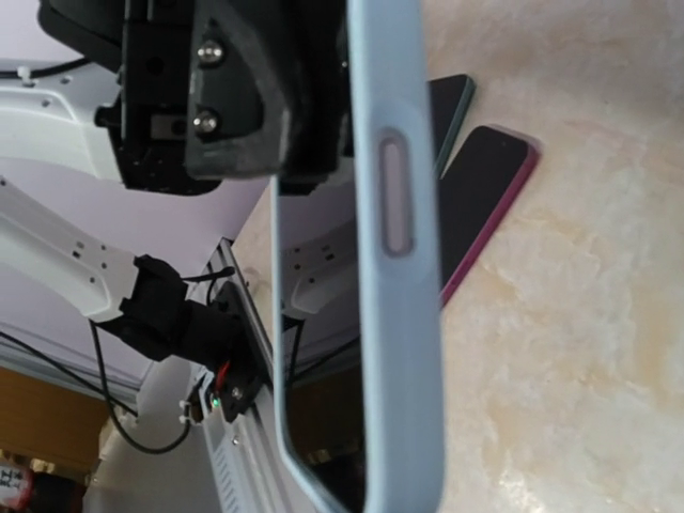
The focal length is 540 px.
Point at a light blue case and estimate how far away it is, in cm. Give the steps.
Position in the image: (398, 255)
Endpoints: (359, 257), (437, 254)
Size in pixels = sqrt((437 - 359)**2 + (257 - 254)**2) = 78 px
Physical size ~ 1.1 cm
Depth = focal length * physical size / size in pixels = 540 * 1.1 / 78 = 7.6 cm
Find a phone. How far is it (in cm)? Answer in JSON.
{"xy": [487, 173], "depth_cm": 35.7}
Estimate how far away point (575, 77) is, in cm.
33.8
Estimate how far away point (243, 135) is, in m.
0.156
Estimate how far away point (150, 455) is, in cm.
67.7
